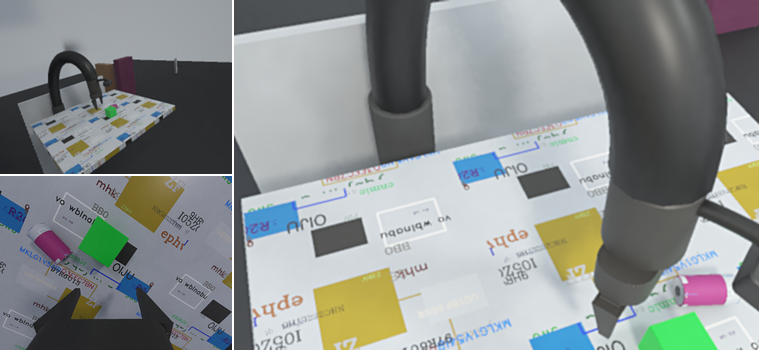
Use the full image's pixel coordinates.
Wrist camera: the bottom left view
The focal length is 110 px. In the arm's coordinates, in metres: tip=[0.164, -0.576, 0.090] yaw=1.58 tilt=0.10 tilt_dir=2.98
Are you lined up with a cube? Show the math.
Cube: at (103, 242)
Going straight down, the gripper lands at: (109, 274)
Gap right in the image ≈ -0.006 m
Gap up in the image ≈ 0.066 m
Image right, in the arm's axes = (cos(yaw), sin(yaw)) = (cos(1.58), sin(1.58)) = (-0.009, 1.000)
Image up, in the arm's axes = (-sin(yaw), cos(yaw)) = (-1.000, -0.009)
Move = gap right · image right + gap up · image up = -0.006 · (-0.009, 1.000) + 0.066 · (-1.000, -0.009) = (-0.066, -0.007) m
Target = tip + move = (0.164, -0.576) + (-0.066, -0.007) = (0.098, -0.583) m
Length of the move = √((-0.066)² + (-0.007)²) = 0.066 m
Lined up (within 0.02 m)? 0.066 ≥ 0.02, so no
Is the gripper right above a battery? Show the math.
Battery: at (49, 243)
Going straight down, the gripper lands at: (109, 274)
Gap right in the image ≈ -0.089 m
Gap up in the image ≈ 0.063 m
Image right, in the arm's axes = (cos(yaw), sin(yaw)) = (cos(1.58), sin(1.58)) = (-0.009, 1.000)
Image up, in the arm's axes = (-sin(yaw), cos(yaw)) = (-1.000, -0.009)
Move = gap right · image right + gap up · image up = -0.089 · (-0.009, 1.000) + 0.063 · (-1.000, -0.009) = (-0.062, -0.090) m
Target = tip + move = (0.164, -0.576) + (-0.062, -0.090) = (0.102, -0.666) m
Length of the move = √((-0.062)² + (-0.090)²) = 0.109 m
Lined up (within 0.02 m)? 0.109 ≥ 0.02, so no
